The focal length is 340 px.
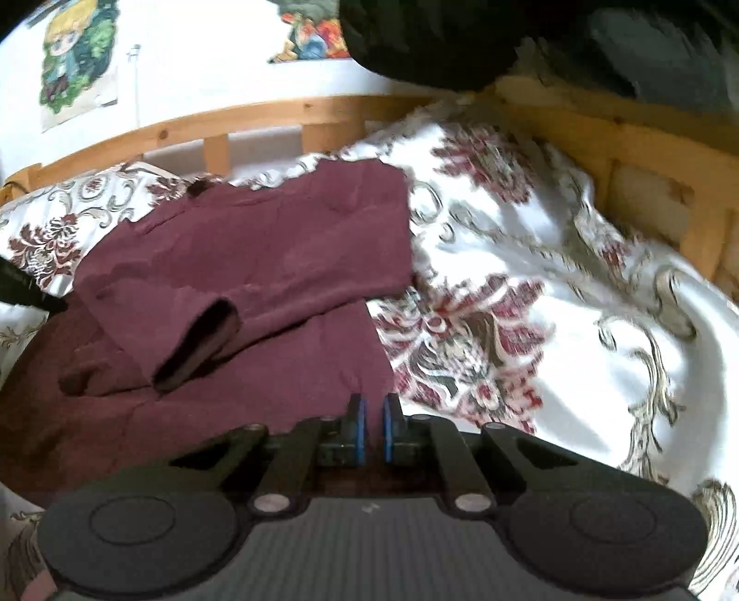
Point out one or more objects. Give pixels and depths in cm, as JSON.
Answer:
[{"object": "bedspread", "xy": [576, 286], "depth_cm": 22.7}, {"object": "maroon garment", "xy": [258, 258], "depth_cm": 35.9}]

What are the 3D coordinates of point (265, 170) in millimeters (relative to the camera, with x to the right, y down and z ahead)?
(-208, -294, 606)

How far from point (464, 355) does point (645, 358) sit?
0.413 ft

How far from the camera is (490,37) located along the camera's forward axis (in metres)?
0.282

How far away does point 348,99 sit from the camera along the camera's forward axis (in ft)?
1.758

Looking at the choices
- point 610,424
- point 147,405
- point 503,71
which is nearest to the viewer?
point 610,424

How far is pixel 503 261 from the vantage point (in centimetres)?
28.3

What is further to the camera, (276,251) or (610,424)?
(276,251)

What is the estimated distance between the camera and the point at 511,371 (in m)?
0.203

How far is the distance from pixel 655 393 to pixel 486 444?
13.5cm

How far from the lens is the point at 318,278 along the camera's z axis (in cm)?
29.4

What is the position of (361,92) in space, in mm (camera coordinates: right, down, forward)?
(-19, -462, 584)

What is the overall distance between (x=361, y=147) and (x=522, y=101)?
0.303 meters

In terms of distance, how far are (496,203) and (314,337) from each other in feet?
0.900

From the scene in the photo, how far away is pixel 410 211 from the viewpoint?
1.210 feet

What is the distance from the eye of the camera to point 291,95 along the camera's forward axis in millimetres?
565

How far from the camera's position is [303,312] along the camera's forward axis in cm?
24.2

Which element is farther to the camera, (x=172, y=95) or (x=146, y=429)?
(x=172, y=95)
